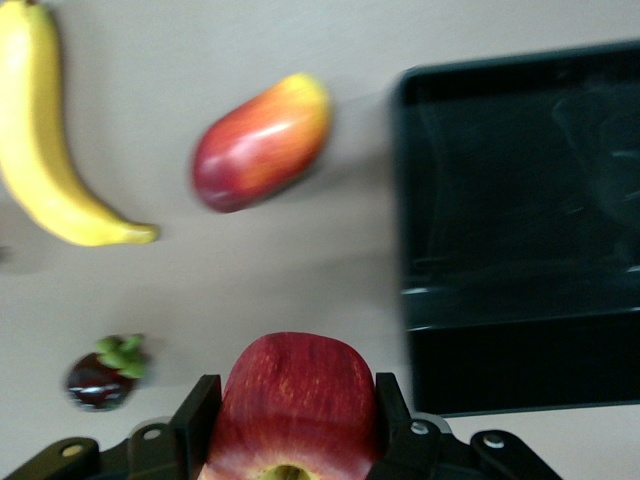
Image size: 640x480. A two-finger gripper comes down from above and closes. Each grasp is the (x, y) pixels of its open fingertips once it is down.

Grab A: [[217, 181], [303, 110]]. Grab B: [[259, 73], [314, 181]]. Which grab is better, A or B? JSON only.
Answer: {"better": "B", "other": "too_narrow"}

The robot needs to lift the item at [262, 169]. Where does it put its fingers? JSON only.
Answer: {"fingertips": [[226, 95], [290, 193]]}

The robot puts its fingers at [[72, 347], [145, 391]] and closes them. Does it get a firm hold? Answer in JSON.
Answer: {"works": true}

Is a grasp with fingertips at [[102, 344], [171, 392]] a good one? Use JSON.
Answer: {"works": false, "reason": "slips"}

